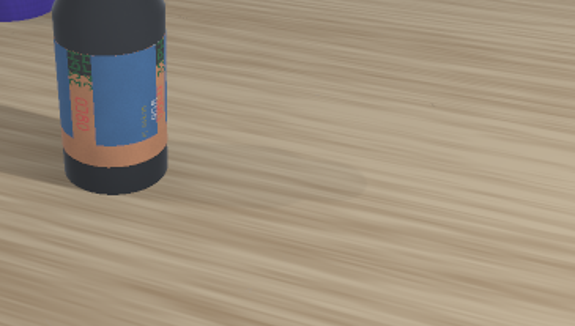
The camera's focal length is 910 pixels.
Query: From where this photo was taken, how far away is the bottle @ (111, 60) in mm?
Result: 368
Query: From where this photo was taken, how far away is point (208, 268) in mm?
Result: 366
Query: From where this photo was taken, how far away is point (79, 159) in mm?
Result: 398
Query: From where this photo was taken, how far away is point (68, 112) in mm?
Result: 389
